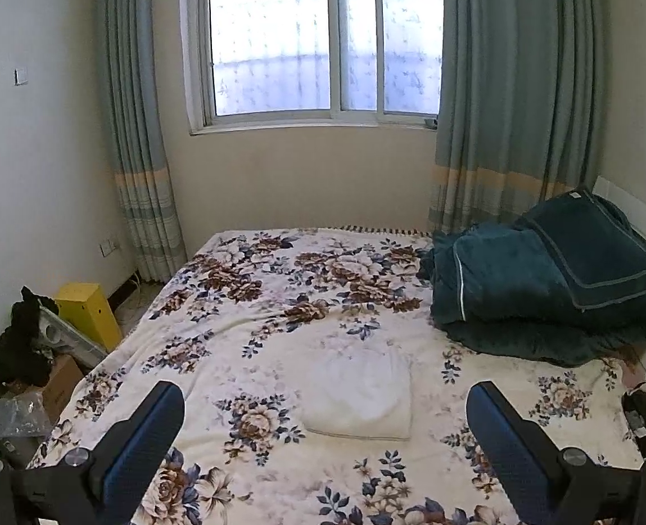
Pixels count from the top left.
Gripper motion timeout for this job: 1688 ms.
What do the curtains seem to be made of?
fabric
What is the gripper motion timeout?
1688 ms
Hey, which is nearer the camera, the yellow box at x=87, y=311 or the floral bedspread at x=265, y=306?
The floral bedspread
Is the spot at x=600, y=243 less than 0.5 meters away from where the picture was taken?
No
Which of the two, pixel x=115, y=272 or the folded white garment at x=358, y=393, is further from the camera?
Pixel x=115, y=272
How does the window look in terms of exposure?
very bright, overexposed
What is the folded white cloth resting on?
the floral bedspread
